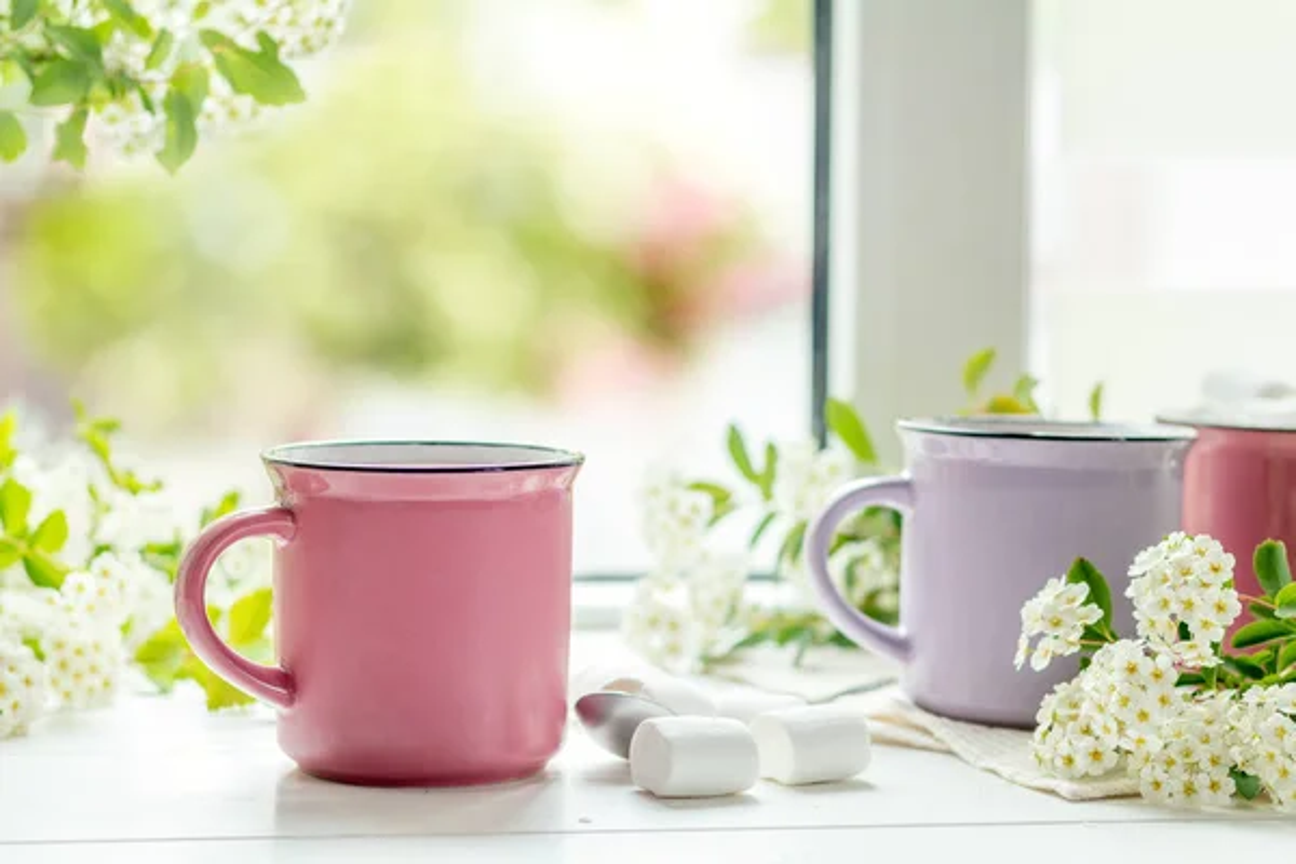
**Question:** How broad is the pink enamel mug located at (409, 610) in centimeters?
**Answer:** 9.4 cm.

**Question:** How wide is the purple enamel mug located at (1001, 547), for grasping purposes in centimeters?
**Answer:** 8.9 cm.

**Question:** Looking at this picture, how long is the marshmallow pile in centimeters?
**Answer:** 6.5 cm.

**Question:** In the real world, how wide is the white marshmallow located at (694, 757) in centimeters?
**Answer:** 2.1 cm.

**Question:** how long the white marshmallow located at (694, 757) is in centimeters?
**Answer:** 3.4 cm.

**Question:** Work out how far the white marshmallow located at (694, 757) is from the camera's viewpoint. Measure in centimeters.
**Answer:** 66.5 cm.

